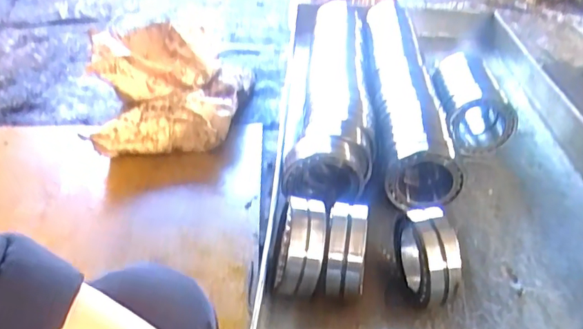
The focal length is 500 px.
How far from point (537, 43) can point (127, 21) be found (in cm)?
181.7

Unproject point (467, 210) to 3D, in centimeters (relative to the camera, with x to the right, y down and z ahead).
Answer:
(35.7, 9.3, 99.5)

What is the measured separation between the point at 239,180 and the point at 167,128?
24.6 cm

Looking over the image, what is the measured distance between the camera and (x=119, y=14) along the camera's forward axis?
2406 mm

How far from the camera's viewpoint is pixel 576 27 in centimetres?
206.2

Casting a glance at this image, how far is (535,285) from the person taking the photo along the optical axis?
2.841 feet

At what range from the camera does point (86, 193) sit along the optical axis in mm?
1260

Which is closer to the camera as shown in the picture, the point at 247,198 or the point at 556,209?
the point at 556,209

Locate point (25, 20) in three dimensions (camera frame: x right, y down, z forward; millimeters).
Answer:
(-1210, -656, 2365)

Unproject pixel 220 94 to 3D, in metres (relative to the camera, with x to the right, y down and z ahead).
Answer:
(-0.209, -0.207, 1.502)

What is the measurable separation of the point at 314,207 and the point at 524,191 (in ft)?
1.787

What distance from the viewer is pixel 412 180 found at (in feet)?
3.468

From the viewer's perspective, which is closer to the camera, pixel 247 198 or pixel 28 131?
pixel 247 198

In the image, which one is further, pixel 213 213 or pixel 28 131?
pixel 28 131

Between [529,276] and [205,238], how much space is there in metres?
0.675

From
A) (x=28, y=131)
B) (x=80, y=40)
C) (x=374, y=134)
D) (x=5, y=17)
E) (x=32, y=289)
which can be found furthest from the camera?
(x=5, y=17)

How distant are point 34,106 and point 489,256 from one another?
141.2cm

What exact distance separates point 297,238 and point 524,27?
1.776 m

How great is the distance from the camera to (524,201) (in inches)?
41.76

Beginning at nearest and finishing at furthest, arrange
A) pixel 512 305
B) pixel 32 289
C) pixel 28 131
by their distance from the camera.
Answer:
pixel 32 289
pixel 512 305
pixel 28 131

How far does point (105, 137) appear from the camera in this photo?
131.5cm

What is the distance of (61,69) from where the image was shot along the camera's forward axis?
187.0 cm

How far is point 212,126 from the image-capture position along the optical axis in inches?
52.81
